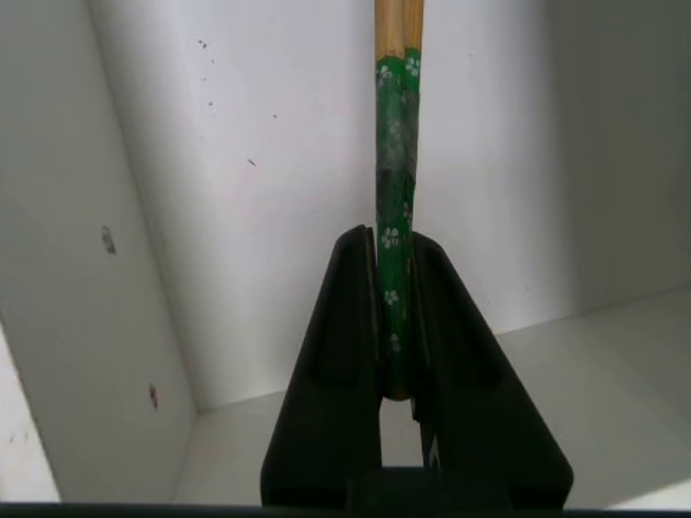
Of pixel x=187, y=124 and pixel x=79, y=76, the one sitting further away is pixel x=187, y=124.
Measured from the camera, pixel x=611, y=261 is 0.252 metres away.
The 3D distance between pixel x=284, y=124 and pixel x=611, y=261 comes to 0.189 metres.
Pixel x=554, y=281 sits 0.249 metres from the camera.
